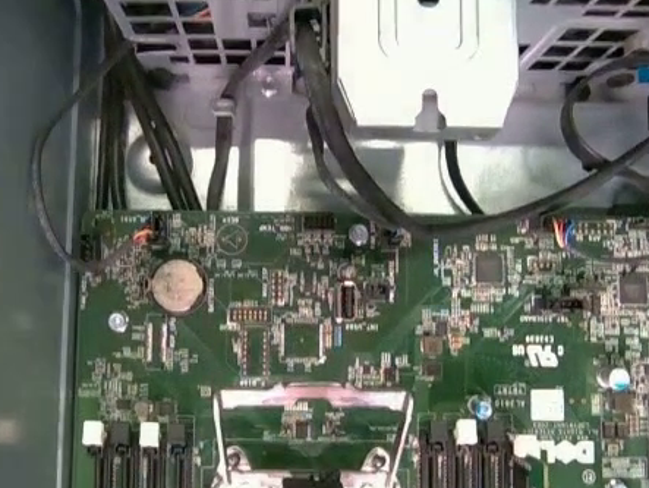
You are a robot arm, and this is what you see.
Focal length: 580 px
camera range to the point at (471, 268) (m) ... 0.236
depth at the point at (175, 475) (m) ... 0.215
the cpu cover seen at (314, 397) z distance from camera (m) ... 0.225
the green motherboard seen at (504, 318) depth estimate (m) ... 0.234
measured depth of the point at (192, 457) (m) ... 0.217
